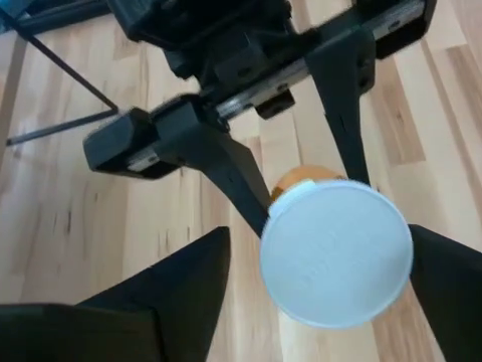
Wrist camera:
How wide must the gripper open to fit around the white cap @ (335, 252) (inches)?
About 1.7in.
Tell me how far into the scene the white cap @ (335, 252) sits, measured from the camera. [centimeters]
About 9.1cm.
